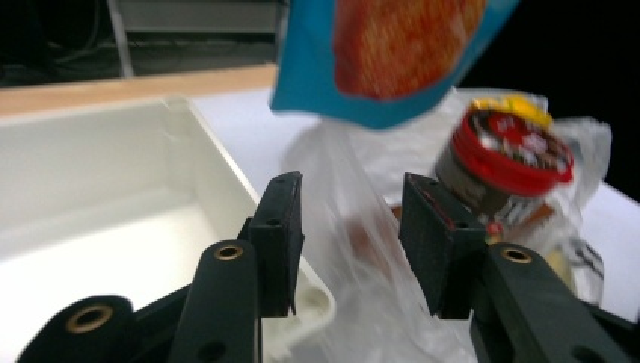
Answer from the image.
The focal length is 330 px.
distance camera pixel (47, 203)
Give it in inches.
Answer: roughly 8.7 inches
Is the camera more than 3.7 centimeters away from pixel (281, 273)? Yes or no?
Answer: yes
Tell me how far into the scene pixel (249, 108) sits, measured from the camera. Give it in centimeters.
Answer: roughly 38.7 centimeters
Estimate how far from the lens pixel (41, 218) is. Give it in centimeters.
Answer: roughly 22.3 centimeters
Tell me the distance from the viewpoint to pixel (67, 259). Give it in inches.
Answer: roughly 8.4 inches
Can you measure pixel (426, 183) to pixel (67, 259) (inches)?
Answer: roughly 9.3 inches
